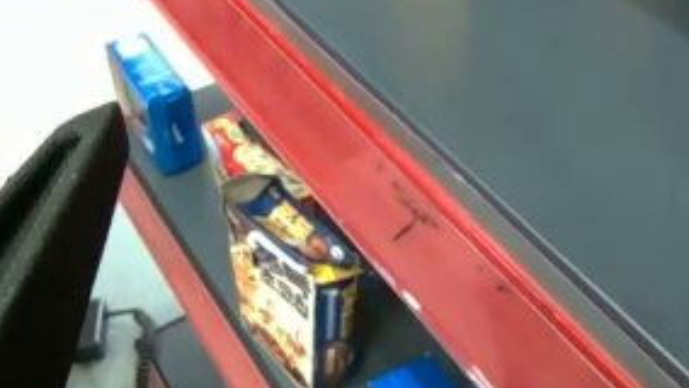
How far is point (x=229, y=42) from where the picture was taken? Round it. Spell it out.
Thirty-seven centimetres.
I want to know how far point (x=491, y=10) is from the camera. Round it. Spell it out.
Thirty-three centimetres.
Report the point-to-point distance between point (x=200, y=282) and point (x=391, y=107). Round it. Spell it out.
Forty-eight centimetres.
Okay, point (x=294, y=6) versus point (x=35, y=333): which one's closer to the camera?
Point (x=35, y=333).
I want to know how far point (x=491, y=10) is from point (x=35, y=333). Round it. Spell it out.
Twenty-eight centimetres.
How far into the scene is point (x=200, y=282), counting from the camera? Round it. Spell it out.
Seventy-three centimetres.
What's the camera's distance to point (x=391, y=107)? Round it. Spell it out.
Twenty-nine centimetres.
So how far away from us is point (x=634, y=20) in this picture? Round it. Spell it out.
Thirty-two centimetres.
